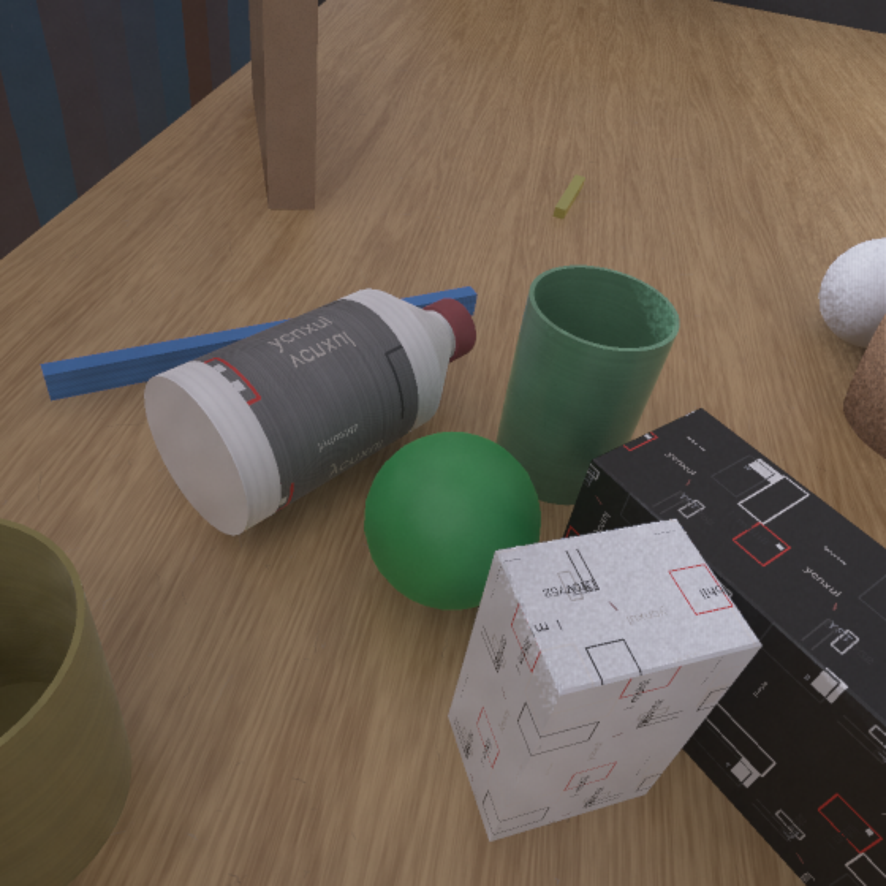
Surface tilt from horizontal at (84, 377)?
Approximately 89 degrees.
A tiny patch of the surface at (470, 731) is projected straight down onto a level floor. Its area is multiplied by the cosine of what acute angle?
Approximately 90 degrees.
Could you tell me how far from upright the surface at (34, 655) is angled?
Approximately 2 degrees.
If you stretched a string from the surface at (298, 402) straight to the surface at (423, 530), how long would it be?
Approximately 3 inches.
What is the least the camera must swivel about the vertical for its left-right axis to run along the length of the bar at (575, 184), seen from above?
Approximately 69 degrees.
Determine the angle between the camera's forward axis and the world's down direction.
Approximately 47 degrees.
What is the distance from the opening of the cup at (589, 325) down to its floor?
Approximately 3 inches.
